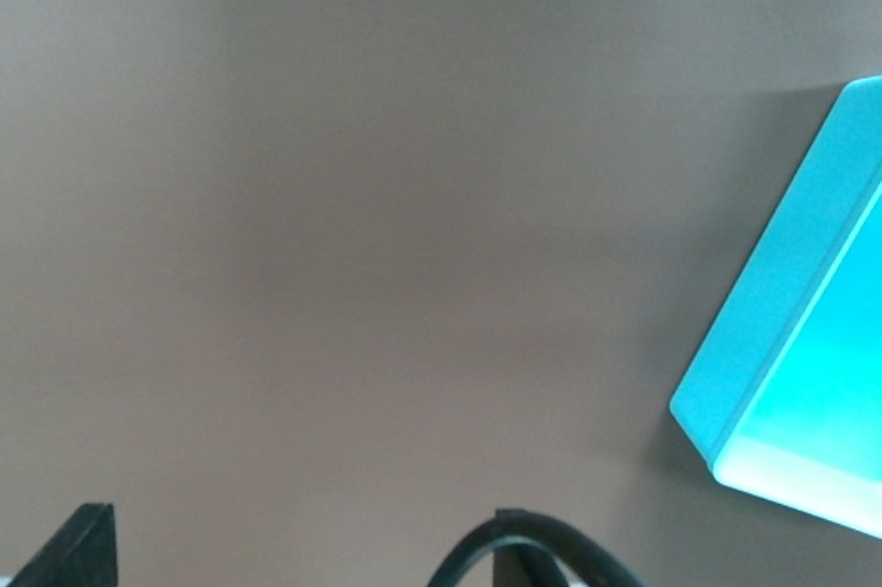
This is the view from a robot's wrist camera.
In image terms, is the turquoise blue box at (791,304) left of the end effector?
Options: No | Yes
No
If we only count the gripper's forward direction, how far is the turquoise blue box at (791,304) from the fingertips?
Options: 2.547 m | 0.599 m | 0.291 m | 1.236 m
0.291 m
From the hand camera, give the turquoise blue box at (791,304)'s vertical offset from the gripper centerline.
up 0.013 m
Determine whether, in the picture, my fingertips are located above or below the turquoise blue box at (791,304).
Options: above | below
below
